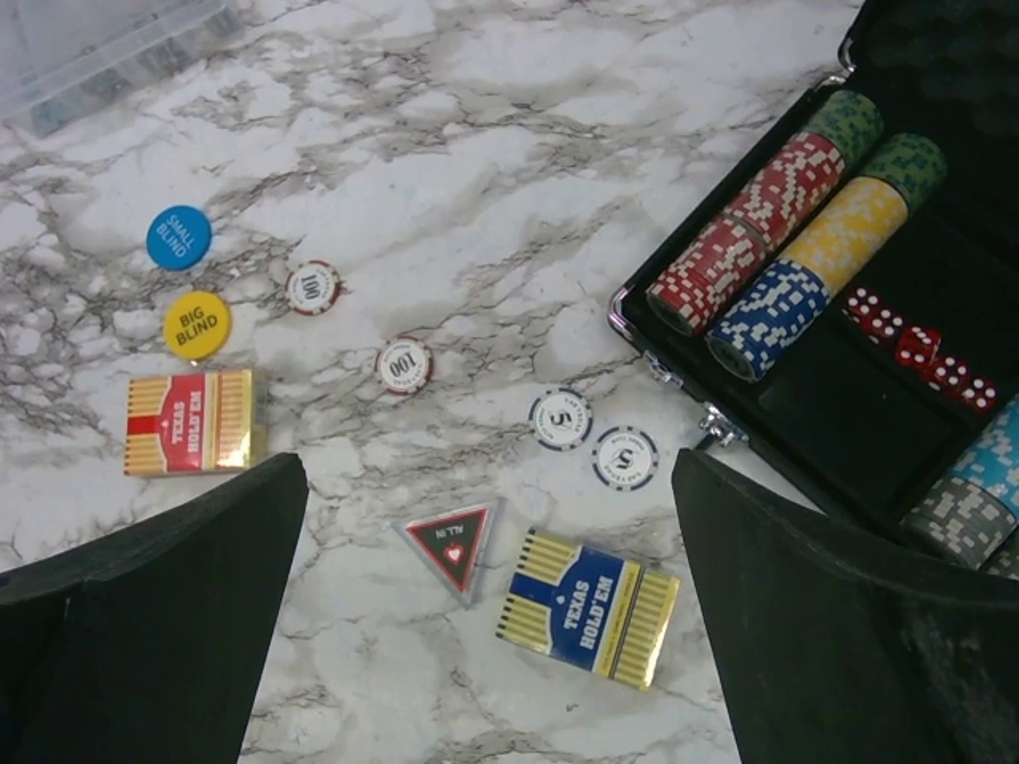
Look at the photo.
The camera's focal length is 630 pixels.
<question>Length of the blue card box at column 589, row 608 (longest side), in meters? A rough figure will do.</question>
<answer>About 0.09 m.</answer>
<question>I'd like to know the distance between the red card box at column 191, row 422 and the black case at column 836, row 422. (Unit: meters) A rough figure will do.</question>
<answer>About 0.40 m.</answer>
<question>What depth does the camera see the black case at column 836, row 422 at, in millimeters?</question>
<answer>About 362 mm.</answer>
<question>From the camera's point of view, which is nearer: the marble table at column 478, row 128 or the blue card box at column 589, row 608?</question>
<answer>The blue card box.</answer>
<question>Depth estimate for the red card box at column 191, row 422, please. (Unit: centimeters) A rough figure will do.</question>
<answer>About 41 cm.</answer>
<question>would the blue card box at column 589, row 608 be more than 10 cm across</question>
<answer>No.</answer>
